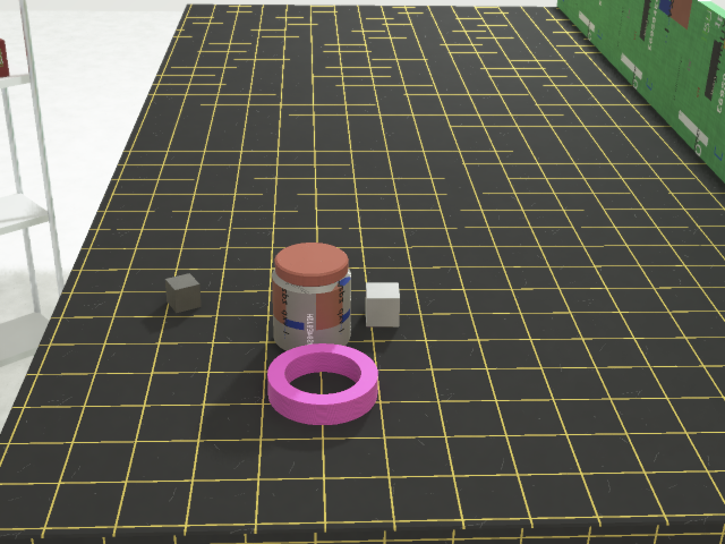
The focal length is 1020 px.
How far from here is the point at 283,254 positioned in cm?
107.0

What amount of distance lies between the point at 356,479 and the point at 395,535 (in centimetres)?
7.1

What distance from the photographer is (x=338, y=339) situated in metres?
1.075

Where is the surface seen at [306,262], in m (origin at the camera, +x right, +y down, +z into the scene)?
(-0.058, -0.010, 1.055)

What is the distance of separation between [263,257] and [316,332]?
25.1 centimetres

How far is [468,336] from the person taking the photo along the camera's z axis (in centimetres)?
112.4

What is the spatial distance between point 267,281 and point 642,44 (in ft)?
3.342

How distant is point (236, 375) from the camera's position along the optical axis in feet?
3.431

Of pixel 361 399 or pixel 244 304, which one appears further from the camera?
pixel 244 304

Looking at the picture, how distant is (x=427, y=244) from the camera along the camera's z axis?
1.327 m

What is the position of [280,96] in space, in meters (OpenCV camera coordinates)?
(-0.149, -0.318, 1.857)

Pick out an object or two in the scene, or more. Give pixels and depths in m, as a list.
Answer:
- jar (310, 296): 1.038 m
- cube (182, 292): 1.149 m
- block (382, 304): 1.124 m

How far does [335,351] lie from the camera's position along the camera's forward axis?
1.045 metres

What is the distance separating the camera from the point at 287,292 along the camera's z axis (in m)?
1.045

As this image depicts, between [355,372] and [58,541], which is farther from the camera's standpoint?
[355,372]

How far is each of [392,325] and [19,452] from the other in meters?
0.416

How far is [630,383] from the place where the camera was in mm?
1047

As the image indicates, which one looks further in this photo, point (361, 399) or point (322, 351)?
point (322, 351)
